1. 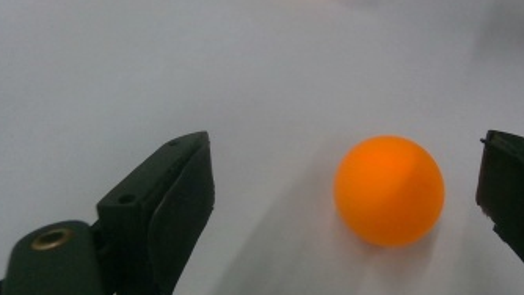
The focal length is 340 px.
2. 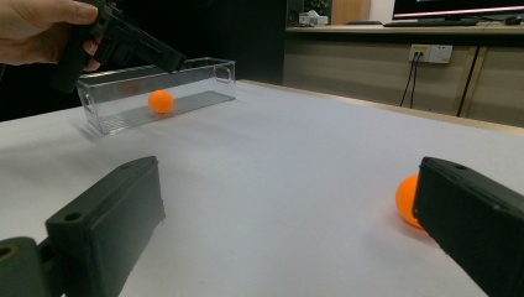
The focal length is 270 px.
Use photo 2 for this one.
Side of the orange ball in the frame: left.
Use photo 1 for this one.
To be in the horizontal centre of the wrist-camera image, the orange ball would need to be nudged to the left.
